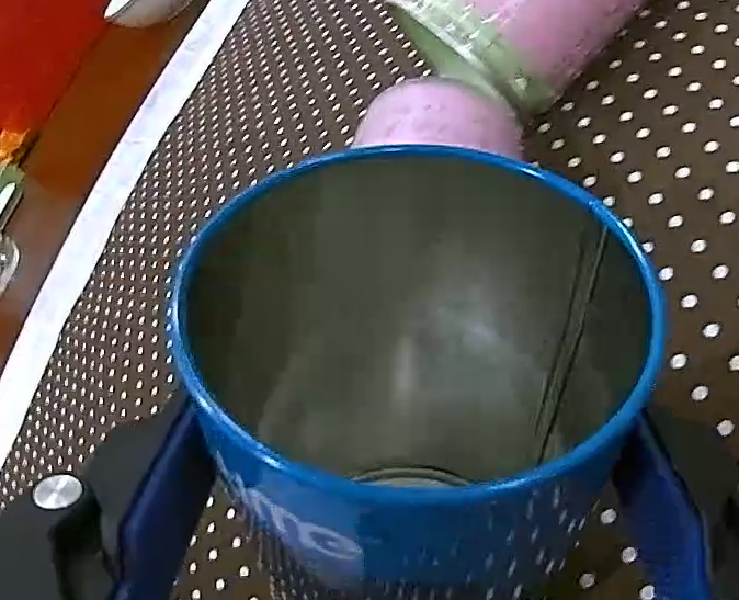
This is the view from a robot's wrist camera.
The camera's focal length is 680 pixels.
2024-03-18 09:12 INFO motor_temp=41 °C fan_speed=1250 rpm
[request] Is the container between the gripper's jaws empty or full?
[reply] Empty
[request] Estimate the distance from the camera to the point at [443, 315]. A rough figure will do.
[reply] The point at [443, 315] sits about 13 centimeters away.
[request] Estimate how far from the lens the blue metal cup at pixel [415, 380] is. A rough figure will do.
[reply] Roughly 14 centimeters from the viewpoint.
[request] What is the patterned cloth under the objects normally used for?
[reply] Covering a table
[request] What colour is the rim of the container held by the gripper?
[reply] The rim is blue.
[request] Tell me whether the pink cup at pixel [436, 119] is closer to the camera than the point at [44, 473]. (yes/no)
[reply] Yes.
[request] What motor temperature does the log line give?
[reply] 41 °C
